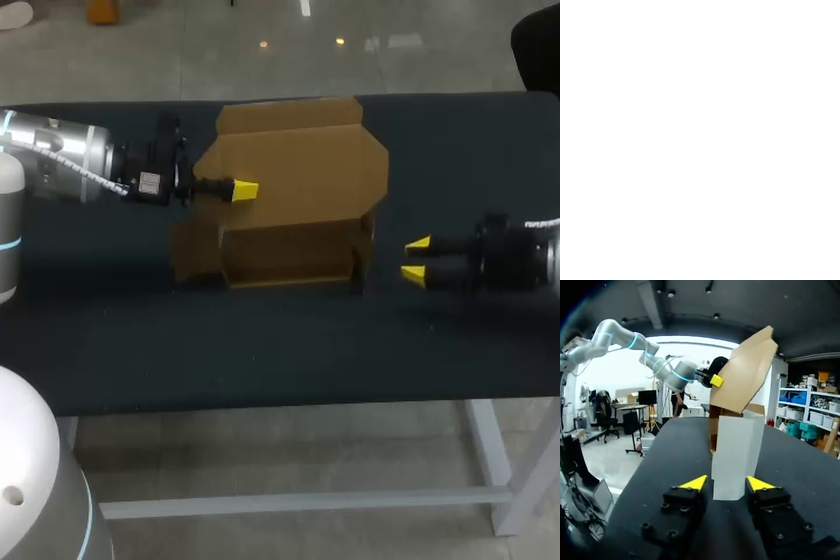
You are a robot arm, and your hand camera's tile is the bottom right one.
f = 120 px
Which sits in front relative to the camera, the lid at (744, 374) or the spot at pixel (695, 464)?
The lid at (744, 374)

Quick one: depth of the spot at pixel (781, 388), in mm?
Around 2913 mm

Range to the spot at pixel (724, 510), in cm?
Around 14.3 cm

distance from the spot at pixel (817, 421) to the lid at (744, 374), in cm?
Around 283.1 cm

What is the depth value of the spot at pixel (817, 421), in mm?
Around 1702 mm

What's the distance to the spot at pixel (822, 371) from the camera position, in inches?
Around 61.4 in

